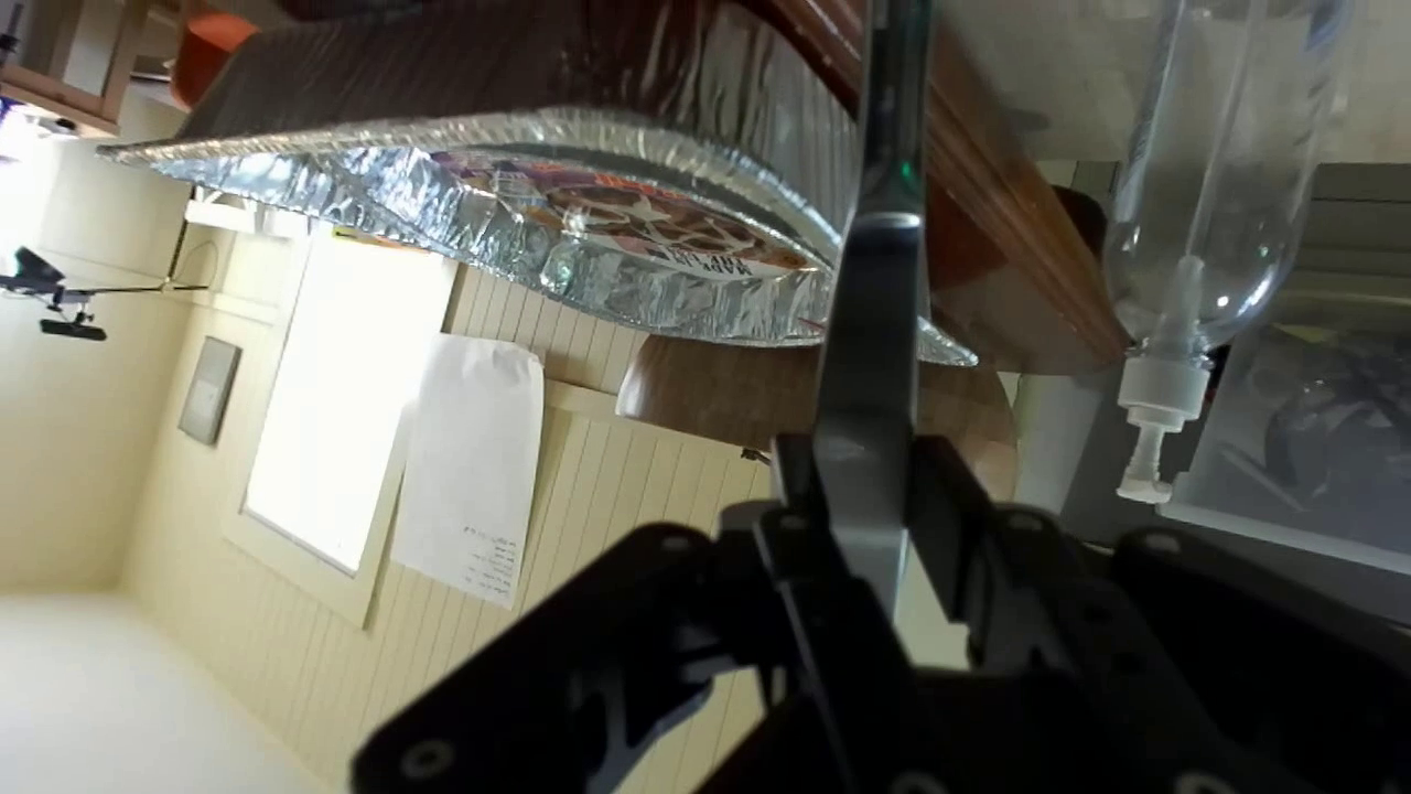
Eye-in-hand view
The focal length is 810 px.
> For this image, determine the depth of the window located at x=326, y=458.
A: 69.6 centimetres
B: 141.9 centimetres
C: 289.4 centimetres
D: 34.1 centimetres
C
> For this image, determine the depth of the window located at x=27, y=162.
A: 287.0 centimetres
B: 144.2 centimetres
A
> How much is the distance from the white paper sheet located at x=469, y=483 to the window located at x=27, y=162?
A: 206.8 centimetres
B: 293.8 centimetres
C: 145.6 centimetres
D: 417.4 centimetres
A
